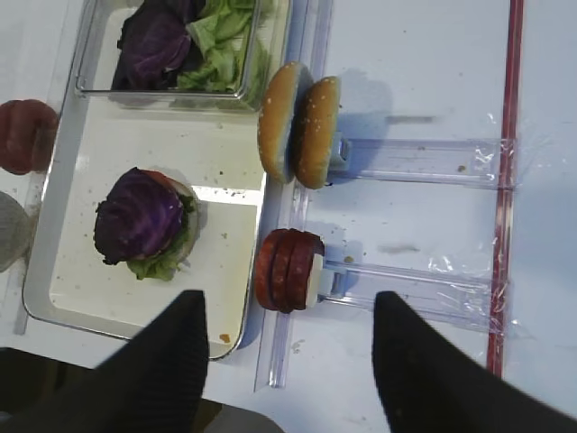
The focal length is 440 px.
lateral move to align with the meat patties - 2 millimetres to the left
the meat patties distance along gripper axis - 189 millimetres
